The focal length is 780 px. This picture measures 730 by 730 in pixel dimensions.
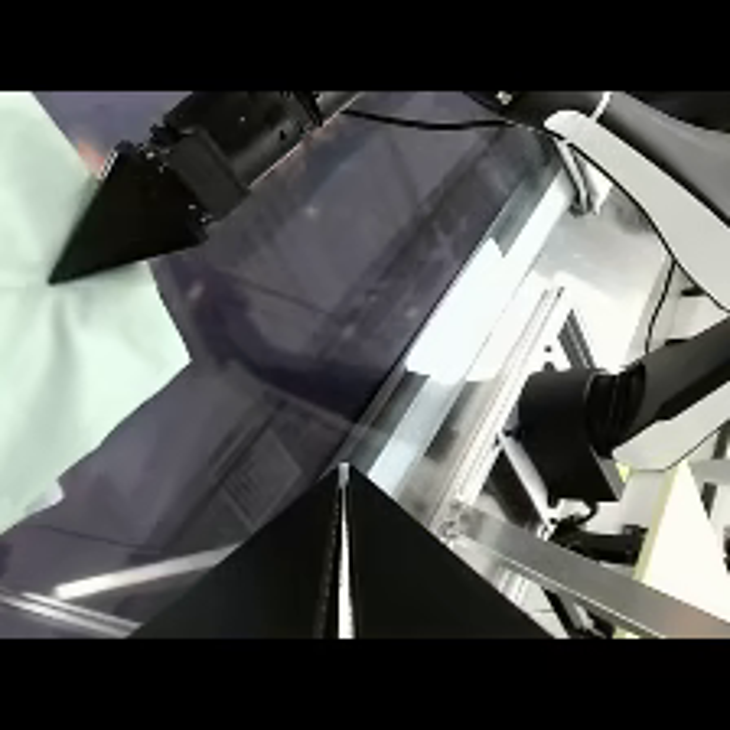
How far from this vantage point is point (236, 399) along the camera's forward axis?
55.4 cm

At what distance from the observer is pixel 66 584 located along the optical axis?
17.80 inches

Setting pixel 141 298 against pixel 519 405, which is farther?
pixel 519 405

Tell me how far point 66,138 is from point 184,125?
109 mm

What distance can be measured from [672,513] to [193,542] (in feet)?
2.399

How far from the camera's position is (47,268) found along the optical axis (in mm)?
409

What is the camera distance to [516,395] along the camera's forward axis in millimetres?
784

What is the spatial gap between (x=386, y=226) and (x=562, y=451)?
0.929 ft

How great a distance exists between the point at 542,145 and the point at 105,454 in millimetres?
655

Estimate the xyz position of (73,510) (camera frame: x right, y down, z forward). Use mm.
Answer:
(-156, 77, 457)

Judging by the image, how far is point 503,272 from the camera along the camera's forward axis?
81.5cm

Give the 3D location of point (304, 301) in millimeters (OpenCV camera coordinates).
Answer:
(-28, -59, 608)

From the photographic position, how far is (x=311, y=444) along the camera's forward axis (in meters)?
0.609

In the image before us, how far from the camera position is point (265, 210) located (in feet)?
1.900

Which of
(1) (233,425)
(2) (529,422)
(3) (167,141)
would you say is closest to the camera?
(3) (167,141)

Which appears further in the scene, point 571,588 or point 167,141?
point 571,588

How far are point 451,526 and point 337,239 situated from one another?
265mm

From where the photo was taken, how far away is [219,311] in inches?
21.43

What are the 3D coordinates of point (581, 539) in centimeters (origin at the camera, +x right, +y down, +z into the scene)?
(35.1, 23.6, 113.9)

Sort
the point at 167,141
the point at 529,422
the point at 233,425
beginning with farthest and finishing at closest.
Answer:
the point at 529,422 → the point at 233,425 → the point at 167,141

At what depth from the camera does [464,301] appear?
2.524 feet

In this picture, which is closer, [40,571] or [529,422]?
[40,571]

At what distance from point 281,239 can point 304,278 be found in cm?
3.7
